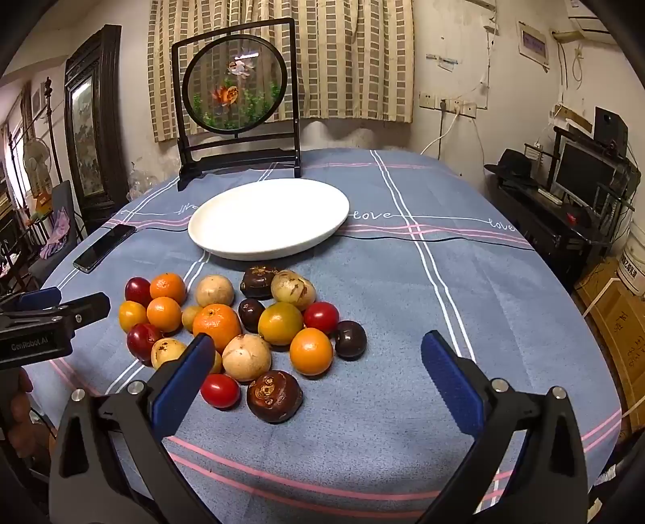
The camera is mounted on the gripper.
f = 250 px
### How much extra depth does the point at (x=115, y=195) have over the point at (x=454, y=179), in centimetres? Answer in JSON.
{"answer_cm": 64.4}

### How much extra depth does the point at (x=184, y=250) have over the red tomato at (x=221, y=390), in centimetres? Answer in JSON.
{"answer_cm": 19.5}

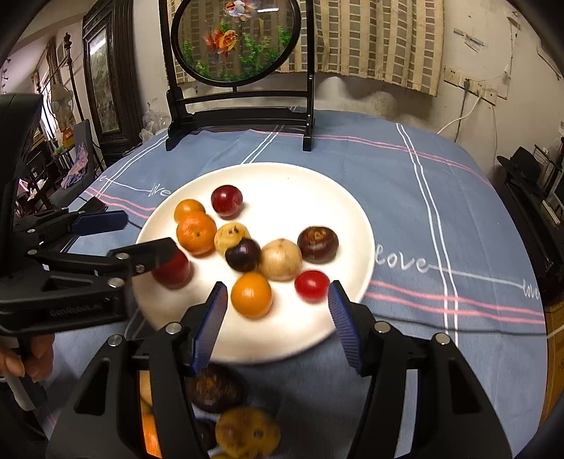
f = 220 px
### How much extra depth does the point at (x=453, y=279) have over the point at (x=332, y=411), in centimetres? Answer in JSON.
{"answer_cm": 6.1}

### How much extra depth does the point at (x=164, y=81) have over the point at (x=268, y=311), in centimetres? Answer in JSON.
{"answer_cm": 86.7}

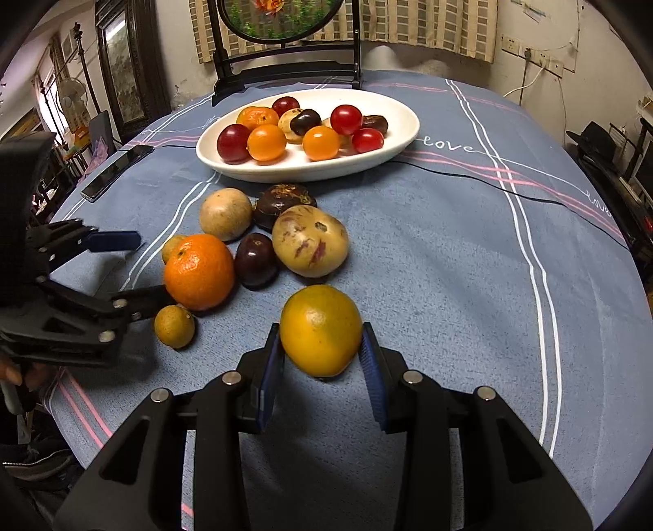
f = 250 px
### How much extra depth does the tan round fruit at (x=225, y=213) have over the yellow-green citrus at (x=320, y=330), in centimetres? Answer in JSON.
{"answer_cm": 6.7}

### How much extra depth does the white plate at (x=392, y=145) have over the speckled yellow fruit at (x=309, y=241), in centimetres? Answer in JSON.
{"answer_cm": 5.5}

